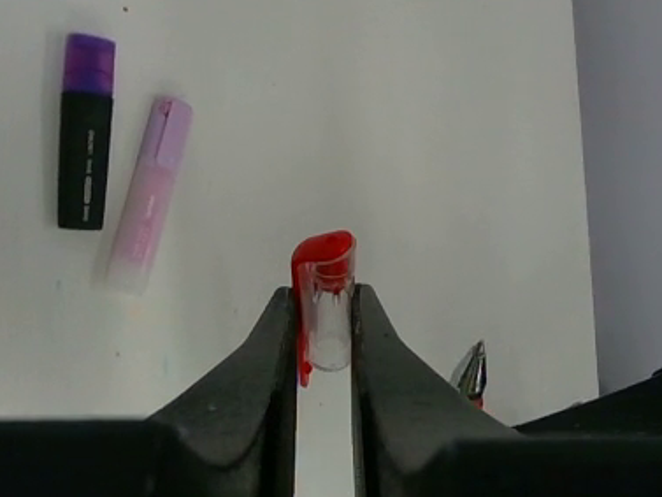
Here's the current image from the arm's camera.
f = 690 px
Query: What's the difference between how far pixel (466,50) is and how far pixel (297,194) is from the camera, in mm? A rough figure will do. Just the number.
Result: 150
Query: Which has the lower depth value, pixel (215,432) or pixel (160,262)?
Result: pixel (215,432)
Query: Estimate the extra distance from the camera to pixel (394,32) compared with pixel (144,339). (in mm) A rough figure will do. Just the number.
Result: 163
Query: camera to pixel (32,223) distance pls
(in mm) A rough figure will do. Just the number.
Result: 354
